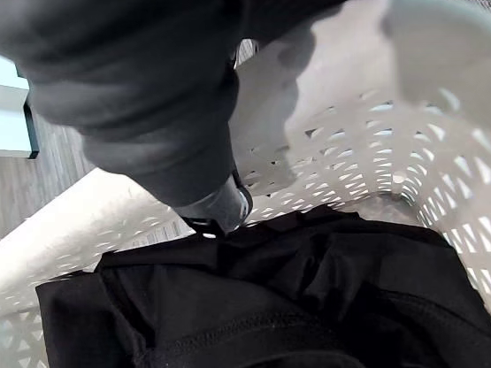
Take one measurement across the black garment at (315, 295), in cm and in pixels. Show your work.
True size ≈ 24.5 cm
Edge pixels: (38, 295), (478, 295)
Apparent size = 478 − 38 = 440 px
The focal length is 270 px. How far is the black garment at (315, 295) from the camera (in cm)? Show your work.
Distance from the camera = focal length × true size ÷ apparent size = 270 × 24.5 ÷ 440 = 15.0 cm
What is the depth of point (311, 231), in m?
0.167
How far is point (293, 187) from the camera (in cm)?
13.4
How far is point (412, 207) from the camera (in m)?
0.178
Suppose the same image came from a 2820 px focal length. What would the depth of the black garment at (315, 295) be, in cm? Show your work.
Distance from the camera = focal length × true size ÷ apparent size = 2820 × 24.5 ÷ 440 = 157.0 cm
